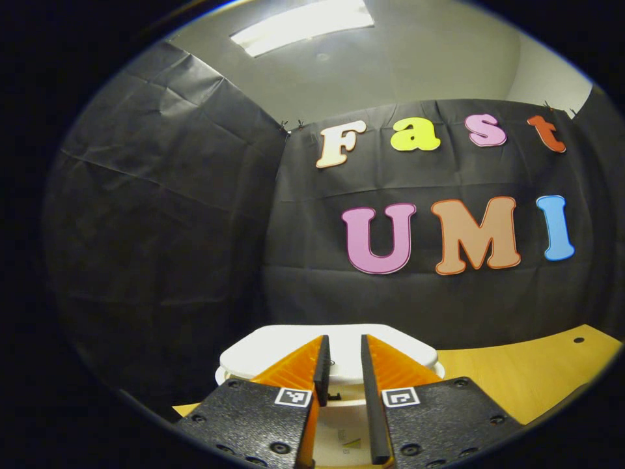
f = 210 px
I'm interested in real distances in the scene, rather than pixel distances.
The direct distance between point (286, 322) and point (233, 204) works out to 0.66 metres.
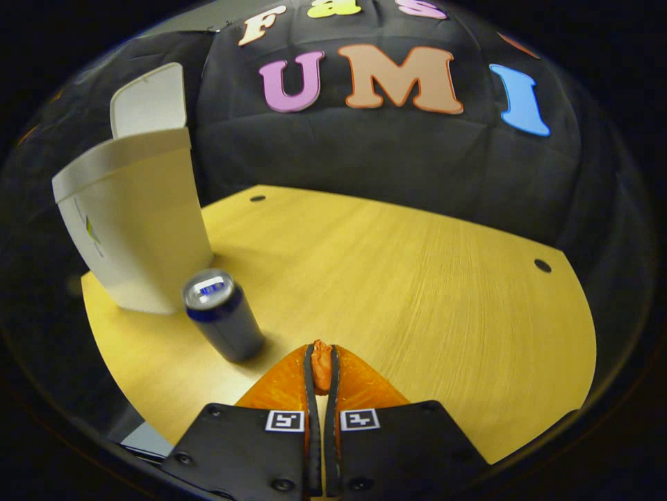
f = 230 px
The direct distance between point (281, 247) and point (279, 417) works out to 0.38 metres.
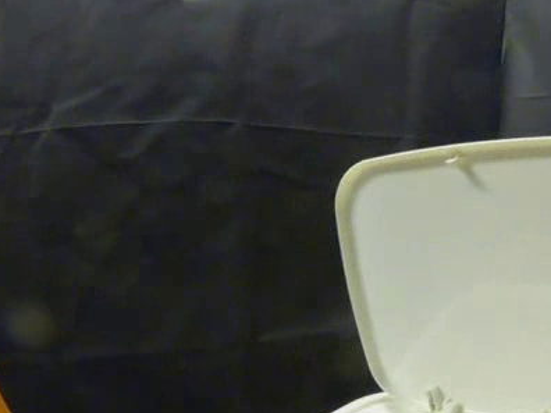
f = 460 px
The direct distance between point (203, 136) and point (493, 2) works out to 0.98 metres.
